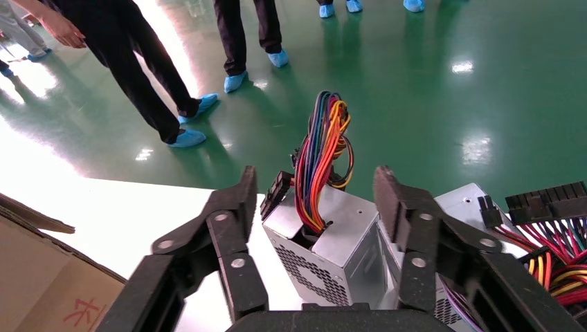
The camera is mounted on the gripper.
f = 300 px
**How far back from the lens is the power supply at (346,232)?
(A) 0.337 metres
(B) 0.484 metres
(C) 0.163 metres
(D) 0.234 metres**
(D) 0.234 metres

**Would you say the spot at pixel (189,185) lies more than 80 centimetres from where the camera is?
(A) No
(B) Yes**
(B) Yes

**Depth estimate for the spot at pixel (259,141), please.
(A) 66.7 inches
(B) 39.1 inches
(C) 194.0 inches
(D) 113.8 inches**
(A) 66.7 inches

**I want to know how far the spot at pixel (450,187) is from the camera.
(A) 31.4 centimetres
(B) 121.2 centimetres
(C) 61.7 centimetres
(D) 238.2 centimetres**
(B) 121.2 centimetres

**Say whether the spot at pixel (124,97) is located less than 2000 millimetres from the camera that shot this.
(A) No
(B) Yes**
(A) No

